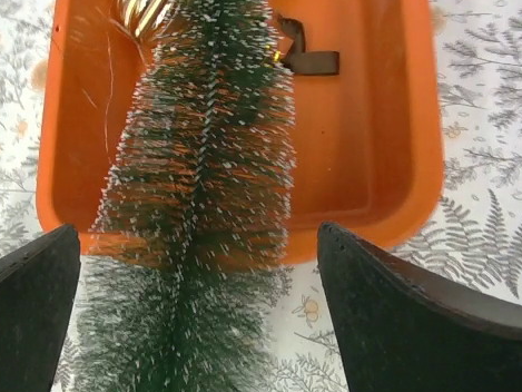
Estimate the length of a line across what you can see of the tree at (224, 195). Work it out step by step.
Actual size ~ 9.4 cm
Opposite edges: (109, 175), (288, 207)
Size in pixels = sqrt((288 - 109)**2 + (207 - 175)**2) = 182 px
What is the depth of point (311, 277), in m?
0.355
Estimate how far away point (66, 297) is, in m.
0.132
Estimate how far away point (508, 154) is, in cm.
32.5
